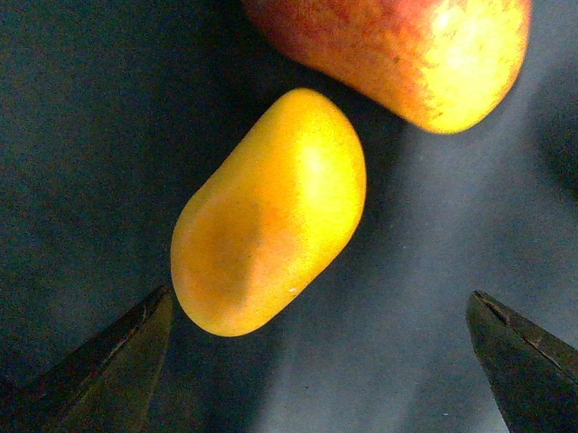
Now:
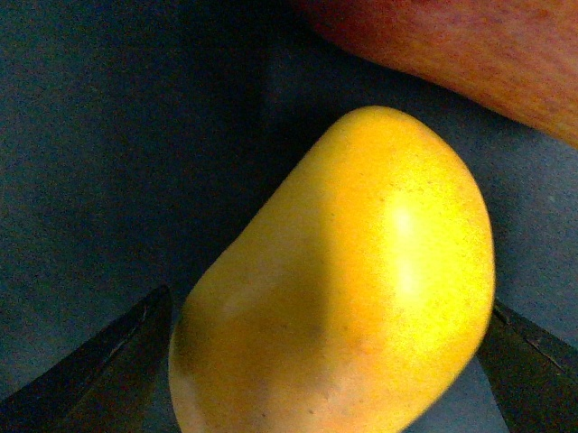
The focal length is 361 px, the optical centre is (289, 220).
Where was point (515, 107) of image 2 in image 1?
[367, 90]
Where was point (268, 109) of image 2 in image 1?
[254, 92]
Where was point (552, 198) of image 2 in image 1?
[417, 152]
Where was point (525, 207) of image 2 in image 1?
[402, 158]
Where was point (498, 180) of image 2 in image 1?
[386, 140]
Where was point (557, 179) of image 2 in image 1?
[419, 140]
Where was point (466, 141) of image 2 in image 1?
[367, 115]
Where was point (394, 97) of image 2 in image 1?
[325, 87]
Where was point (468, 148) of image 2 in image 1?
[368, 119]
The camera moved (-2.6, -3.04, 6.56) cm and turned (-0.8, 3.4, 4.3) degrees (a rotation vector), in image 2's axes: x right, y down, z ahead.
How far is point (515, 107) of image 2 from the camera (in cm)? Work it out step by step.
In image 1: (367, 90)
Lens distortion: small
Without the rotation = (367, 90) rotated by (0.8, -3.4, -4.3) degrees = (335, 81)
Parallax in x = 335 - 515 = -180 px
Pixels from centre = 335 - 289 = 46 px
Depth = (focal length * move right - pixels from centre * move ahead) / parallax = (361 * (-2.6) - 46 * 6.56) / (-180) = (-938.6 - 301.76) / (-180) = -1240.36 / (-180) = 6.9 cm
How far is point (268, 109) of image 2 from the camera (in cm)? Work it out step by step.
In image 1: (254, 92)
Lens distortion: small
Without the rotation = (254, 92) rotated by (0.8, -3.4, -4.3) degrees = (222, 89)
Parallax in x = 222 - 268 = -46 px
Pixels from centre = 222 - 289 = -67 px
Depth = (focal length * move right - pixels from centre * move ahead) / parallax = (361 * (-2.6) - (-67) * 6.56) / (-46) = (-938.6 - (-439.52)) / (-46) = -499.08 / (-46) = 10.8 cm
